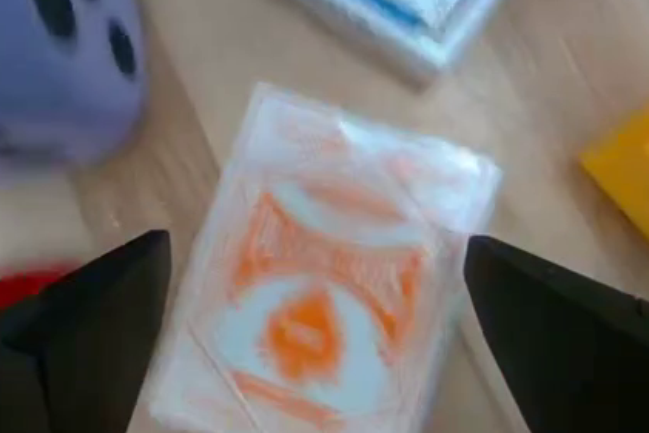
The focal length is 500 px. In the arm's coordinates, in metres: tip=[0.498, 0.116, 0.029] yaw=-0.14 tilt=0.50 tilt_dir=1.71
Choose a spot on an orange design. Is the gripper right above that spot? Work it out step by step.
Orange design: pixel (327, 273)
Where the gripper would land: (327, 247)
Error right in the picture ~ 0.000 m
Error up in the picture ~ -0.006 m
Picture right, in the arm's axes = (cos(yaw), sin(yaw)) = (cos(-0.14), sin(-0.14)) = (0.990, -0.140)
Picture up, in the arm's axes = (-sin(yaw), cos(yaw)) = (0.140, 0.990)
Move = error right * picture right + error up * picture up = 0.000 * (0.990, -0.140) + (-0.006) * (0.140, 0.990) = (-0.001, -0.006) m
Target = tip + move = (0.498, 0.116) + (-0.001, -0.006) = (0.497, 0.110) m
Distance to move = sqrt((-0.001)**2 + (-0.006)**2) = 0.006 m
Lined up (within 0.02 m)? 0.006 < 0.02, so yes
